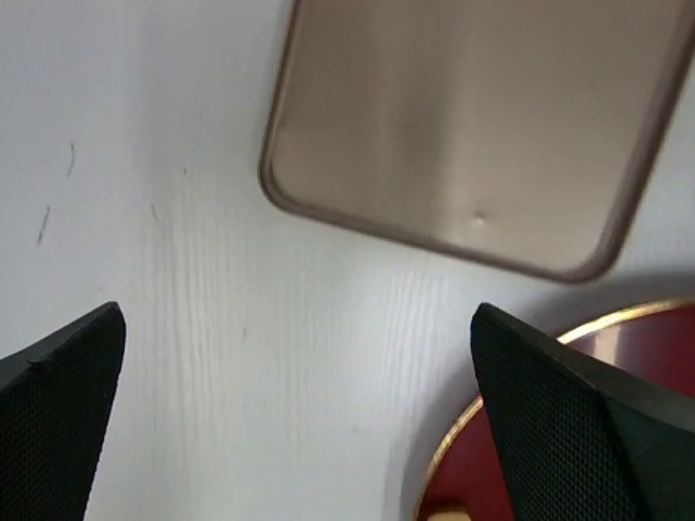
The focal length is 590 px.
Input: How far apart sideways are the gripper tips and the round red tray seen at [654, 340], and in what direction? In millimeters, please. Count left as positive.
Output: -180
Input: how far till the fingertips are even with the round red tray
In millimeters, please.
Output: 71
